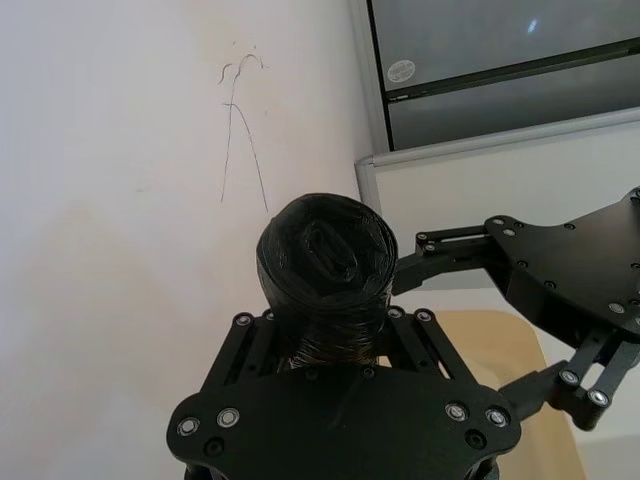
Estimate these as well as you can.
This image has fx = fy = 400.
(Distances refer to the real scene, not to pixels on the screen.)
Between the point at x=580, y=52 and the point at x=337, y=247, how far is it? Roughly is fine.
1244 millimeters
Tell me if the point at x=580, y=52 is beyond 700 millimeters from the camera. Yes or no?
yes
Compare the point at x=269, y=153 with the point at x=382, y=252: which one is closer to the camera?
the point at x=382, y=252
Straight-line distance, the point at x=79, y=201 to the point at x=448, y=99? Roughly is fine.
1139 millimeters
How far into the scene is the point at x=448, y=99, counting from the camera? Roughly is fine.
1147 millimeters
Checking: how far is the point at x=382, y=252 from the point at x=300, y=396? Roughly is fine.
51 millimeters
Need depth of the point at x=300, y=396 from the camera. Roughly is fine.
108 millimeters
